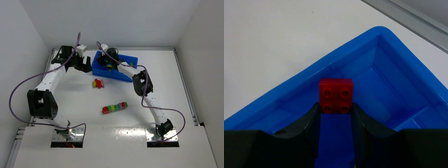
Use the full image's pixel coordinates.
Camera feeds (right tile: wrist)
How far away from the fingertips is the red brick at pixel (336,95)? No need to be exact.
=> 2 centimeters
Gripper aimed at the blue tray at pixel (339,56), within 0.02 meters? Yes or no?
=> no
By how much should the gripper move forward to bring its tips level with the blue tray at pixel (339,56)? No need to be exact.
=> 3 centimeters
